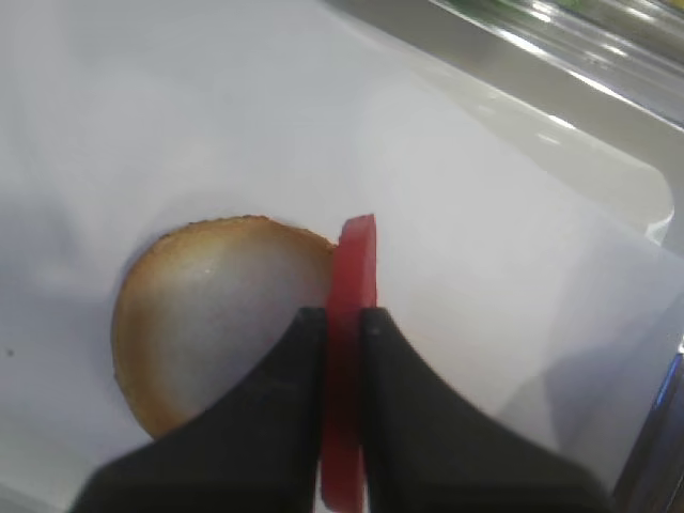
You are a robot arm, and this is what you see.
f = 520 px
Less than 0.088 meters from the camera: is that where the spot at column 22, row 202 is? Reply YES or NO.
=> NO
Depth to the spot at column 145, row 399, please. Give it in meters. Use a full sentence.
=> The range from the camera to the spot at column 145, row 399 is 0.193 meters.
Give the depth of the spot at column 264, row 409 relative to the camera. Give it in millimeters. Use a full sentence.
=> Along the camera's viewing axis, the spot at column 264, row 409 is 74 millimeters out.
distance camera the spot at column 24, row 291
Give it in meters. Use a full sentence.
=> Measured from the camera, the spot at column 24, row 291 is 0.203 meters away.
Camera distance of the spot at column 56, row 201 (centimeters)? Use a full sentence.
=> From where the picture was taken, the spot at column 56, row 201 is about 20.3 centimeters away.
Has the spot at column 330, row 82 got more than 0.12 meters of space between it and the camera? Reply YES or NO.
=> YES
